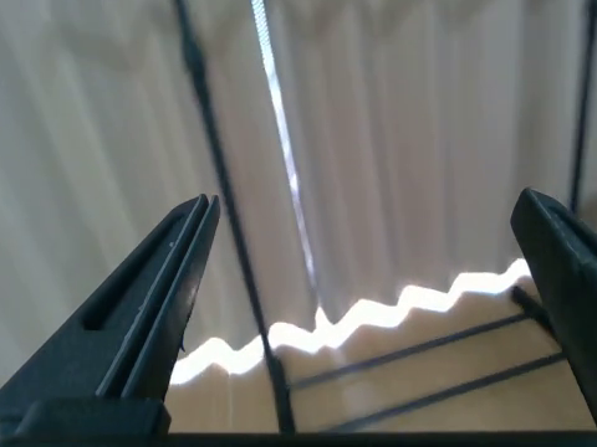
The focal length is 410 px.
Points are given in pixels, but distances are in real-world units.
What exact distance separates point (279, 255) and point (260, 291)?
121mm

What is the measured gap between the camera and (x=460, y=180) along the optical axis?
108.0 centimetres

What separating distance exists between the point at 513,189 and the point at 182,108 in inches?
35.57

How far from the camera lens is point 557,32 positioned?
0.949 meters

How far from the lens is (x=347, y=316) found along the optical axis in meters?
1.191

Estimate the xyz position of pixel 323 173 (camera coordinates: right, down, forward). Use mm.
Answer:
(66, -126, 1019)

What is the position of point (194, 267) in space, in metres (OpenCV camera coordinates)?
(-0.045, 0.020, 0.183)

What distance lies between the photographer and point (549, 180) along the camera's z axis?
43.85 inches

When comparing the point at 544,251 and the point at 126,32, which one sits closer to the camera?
the point at 544,251

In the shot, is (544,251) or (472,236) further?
(472,236)

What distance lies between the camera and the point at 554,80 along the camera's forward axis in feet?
3.260

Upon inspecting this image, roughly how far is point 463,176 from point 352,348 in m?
0.567

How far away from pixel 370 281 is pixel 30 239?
0.859 m

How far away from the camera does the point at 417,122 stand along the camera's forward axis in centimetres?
100.0

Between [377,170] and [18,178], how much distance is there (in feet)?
2.691

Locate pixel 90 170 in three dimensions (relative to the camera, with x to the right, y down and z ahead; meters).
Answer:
(-0.466, -0.119, 0.951)

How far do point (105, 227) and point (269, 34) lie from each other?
59.4 centimetres

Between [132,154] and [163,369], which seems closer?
[163,369]

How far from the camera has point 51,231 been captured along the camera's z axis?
99.1cm

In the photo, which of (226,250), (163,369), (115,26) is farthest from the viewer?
(226,250)

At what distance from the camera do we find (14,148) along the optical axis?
908mm

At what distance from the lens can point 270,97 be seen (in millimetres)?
930

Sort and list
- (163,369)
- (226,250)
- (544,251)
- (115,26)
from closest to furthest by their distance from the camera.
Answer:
(163,369)
(544,251)
(115,26)
(226,250)
